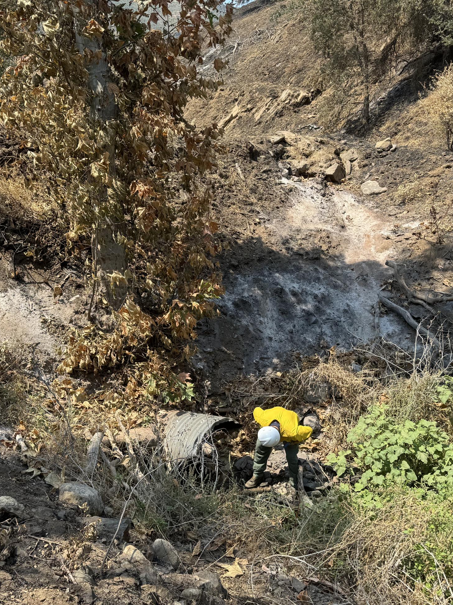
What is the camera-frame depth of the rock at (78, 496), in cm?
354.1
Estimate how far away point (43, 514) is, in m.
3.197
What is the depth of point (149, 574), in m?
2.848
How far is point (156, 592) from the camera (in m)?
2.719
